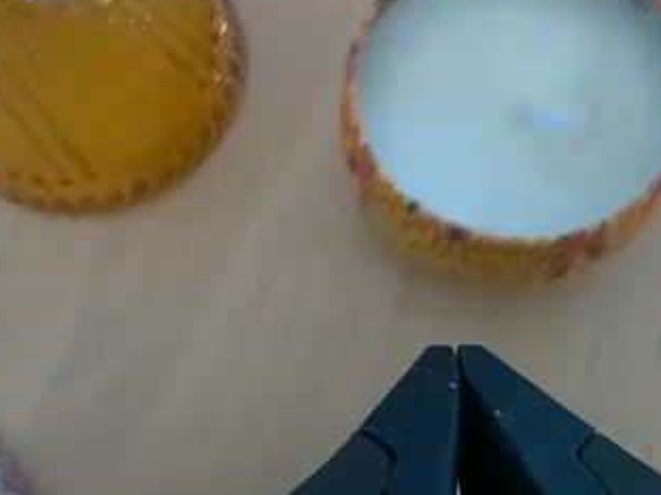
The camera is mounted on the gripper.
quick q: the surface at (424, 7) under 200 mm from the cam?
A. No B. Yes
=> B
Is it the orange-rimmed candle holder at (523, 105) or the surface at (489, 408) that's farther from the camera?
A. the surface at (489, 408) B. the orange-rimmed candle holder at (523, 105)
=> B
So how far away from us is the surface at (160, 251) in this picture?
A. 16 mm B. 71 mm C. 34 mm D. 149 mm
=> D
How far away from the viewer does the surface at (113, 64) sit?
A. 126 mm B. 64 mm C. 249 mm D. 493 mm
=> A
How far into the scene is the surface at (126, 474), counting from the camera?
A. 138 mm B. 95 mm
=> A
